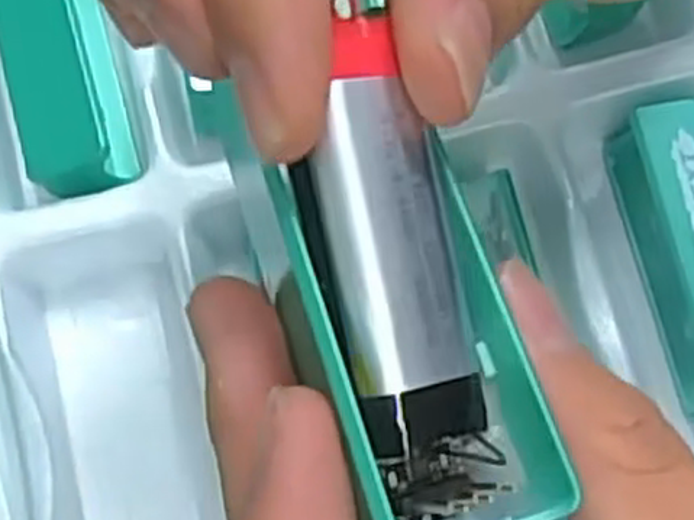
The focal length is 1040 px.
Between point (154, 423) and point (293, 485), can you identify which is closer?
point (293, 485)

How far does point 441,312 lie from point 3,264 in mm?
171

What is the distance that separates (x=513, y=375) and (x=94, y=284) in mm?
175

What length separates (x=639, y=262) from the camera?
282mm

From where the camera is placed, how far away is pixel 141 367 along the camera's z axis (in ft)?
0.936

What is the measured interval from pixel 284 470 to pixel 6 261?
0.170 metres

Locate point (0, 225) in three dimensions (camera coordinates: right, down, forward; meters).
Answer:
(-0.090, -0.009, 0.272)

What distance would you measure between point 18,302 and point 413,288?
7.16 inches

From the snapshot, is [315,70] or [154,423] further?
[154,423]

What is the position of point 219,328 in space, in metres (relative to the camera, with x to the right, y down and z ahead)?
(-0.018, 0.010, 0.145)

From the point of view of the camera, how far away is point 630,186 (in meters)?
0.283

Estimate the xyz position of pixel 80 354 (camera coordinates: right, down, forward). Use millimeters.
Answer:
(-73, 26, 285)

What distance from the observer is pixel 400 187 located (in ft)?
0.432

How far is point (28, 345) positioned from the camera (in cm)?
28.6

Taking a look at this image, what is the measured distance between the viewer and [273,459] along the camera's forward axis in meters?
0.122

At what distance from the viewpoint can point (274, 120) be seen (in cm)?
12.4

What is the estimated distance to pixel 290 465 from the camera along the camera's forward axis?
12.2 centimetres

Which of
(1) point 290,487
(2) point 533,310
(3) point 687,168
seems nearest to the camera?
(1) point 290,487

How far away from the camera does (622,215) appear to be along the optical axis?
0.285 meters

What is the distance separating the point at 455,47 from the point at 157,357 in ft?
0.592

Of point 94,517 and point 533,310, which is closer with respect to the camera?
point 533,310

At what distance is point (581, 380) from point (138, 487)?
16.8 cm

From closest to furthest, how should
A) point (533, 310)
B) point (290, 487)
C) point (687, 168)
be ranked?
point (290, 487)
point (533, 310)
point (687, 168)
